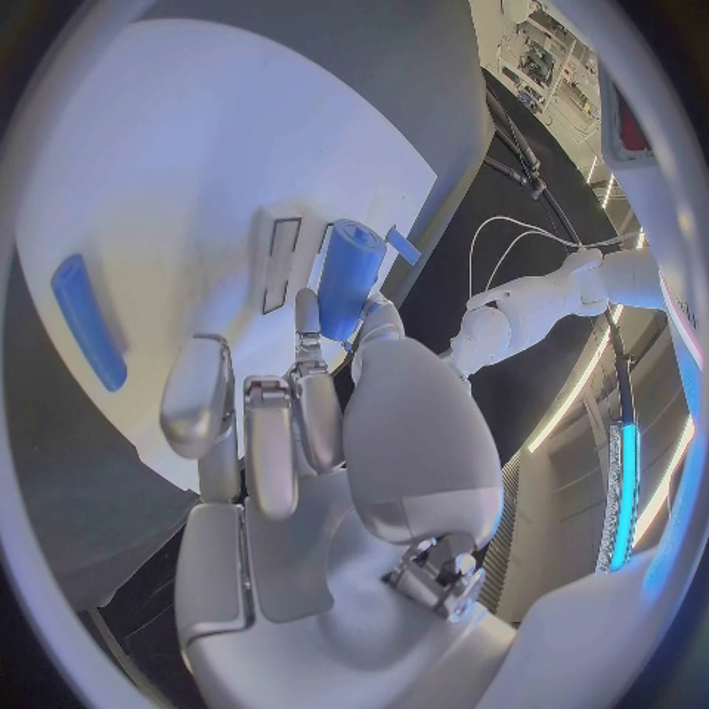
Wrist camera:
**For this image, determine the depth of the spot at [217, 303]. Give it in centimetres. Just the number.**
10

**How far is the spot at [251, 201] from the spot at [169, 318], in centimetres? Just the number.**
6

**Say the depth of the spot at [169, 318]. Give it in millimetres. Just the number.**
77

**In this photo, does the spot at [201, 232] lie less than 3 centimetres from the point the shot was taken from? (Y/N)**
N

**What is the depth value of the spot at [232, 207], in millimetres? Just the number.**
75

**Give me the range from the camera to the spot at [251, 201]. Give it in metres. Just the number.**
0.08

